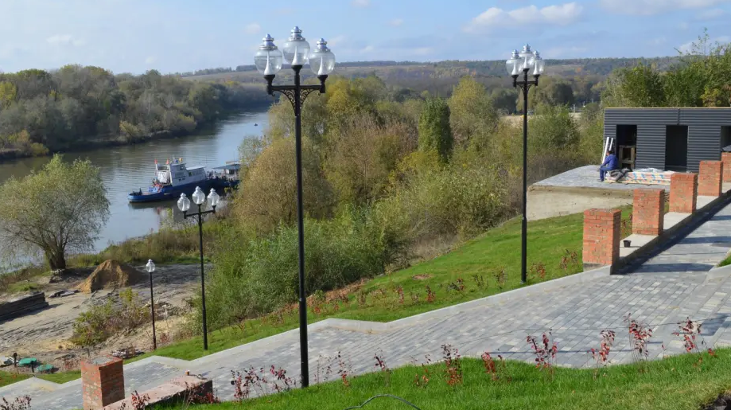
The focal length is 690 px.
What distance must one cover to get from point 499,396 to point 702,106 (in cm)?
2644

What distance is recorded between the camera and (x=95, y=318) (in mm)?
23406

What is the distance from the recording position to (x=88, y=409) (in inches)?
329

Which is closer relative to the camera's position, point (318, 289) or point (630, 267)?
point (630, 267)

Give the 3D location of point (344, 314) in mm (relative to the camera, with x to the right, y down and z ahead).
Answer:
(-406, 2120, 13416)

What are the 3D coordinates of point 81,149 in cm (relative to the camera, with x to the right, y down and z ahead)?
(-3002, -589, 7212)

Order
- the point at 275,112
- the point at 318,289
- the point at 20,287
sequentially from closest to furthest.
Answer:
1. the point at 318,289
2. the point at 20,287
3. the point at 275,112

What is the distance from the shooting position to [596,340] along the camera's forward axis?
865 centimetres

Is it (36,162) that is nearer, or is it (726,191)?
(726,191)

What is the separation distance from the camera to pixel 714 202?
16946mm

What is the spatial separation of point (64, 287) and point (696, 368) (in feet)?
103

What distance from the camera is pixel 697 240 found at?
13430 mm

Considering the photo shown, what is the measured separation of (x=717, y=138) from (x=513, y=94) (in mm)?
46405

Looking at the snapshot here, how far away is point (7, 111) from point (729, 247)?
70.7 m

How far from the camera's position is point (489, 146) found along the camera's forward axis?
39336mm

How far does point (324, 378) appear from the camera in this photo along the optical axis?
897cm

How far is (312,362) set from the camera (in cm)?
1018

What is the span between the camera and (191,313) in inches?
870

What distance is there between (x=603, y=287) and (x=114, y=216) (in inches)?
1662

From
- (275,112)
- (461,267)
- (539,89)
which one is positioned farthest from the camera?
(539,89)

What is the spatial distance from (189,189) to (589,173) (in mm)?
36567

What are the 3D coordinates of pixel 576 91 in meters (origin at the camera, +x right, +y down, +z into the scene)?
(22.97, -12.40, 77.02)
